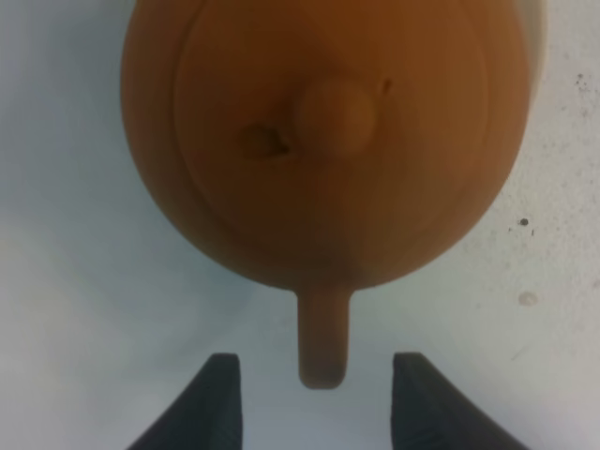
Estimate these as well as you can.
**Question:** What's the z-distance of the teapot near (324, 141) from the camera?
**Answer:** 4.1 inches.

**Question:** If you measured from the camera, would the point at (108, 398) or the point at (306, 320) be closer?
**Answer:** The point at (306, 320).

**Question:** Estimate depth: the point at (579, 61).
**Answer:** 6.6 inches.

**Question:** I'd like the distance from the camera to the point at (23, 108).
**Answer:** 6.9 inches.

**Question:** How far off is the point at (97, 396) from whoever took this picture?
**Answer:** 8.6 inches.

